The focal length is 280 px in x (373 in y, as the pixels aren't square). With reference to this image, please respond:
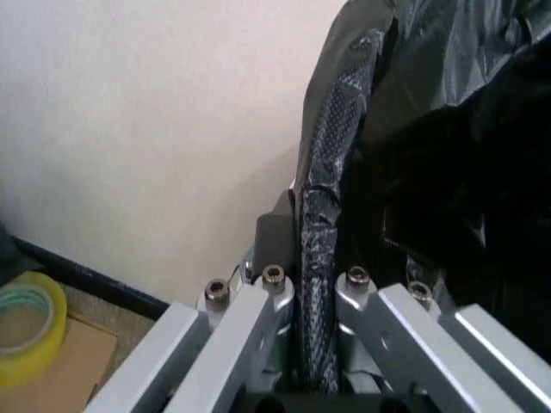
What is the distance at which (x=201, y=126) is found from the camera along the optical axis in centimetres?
40.5

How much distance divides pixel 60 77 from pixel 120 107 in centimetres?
8.2

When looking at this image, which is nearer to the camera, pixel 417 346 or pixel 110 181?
pixel 417 346

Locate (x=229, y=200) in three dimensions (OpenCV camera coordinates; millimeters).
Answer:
(-73, -10, 456)

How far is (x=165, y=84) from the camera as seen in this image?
14.97 inches

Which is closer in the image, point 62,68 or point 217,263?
point 62,68

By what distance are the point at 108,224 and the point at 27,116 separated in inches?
6.40

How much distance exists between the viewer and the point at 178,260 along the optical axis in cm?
51.4

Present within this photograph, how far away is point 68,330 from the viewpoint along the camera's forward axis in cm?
45.7

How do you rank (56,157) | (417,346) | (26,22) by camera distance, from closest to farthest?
(417,346)
(26,22)
(56,157)

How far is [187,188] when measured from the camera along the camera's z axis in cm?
45.1

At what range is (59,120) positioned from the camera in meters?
0.409

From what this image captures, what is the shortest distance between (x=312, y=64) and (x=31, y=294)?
1.617 feet

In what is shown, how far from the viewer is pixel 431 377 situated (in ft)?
0.204

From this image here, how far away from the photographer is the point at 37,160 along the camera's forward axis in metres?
0.438

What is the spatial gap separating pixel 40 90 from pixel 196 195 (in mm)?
241

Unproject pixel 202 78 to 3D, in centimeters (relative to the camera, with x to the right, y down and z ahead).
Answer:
(-9.6, -13.1, 37.5)

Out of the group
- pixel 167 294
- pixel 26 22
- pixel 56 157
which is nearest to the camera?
pixel 26 22

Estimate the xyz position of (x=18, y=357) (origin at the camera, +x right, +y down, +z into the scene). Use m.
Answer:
(-0.349, 0.152, 0.379)

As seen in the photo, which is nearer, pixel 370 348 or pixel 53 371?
pixel 370 348

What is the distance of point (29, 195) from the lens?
0.467m

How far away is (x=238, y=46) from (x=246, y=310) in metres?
0.332

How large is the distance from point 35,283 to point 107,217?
0.124m
